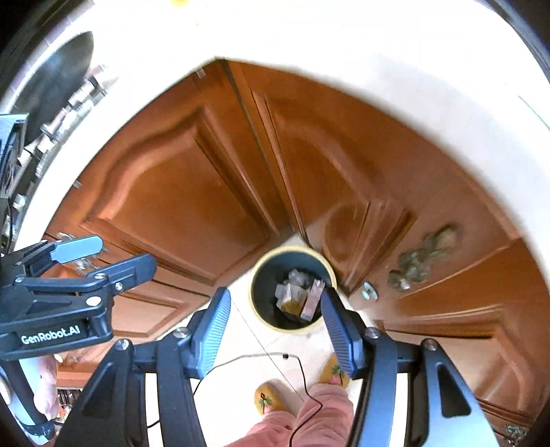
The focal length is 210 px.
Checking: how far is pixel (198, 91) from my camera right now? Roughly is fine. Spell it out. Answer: Twenty-three centimetres
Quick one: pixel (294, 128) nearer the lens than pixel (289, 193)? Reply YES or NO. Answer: YES
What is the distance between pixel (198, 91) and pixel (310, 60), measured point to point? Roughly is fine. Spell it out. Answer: Twenty-one centimetres
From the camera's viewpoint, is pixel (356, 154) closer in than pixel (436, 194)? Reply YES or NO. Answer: NO
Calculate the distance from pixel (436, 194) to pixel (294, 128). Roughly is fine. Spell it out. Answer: Seventeen centimetres
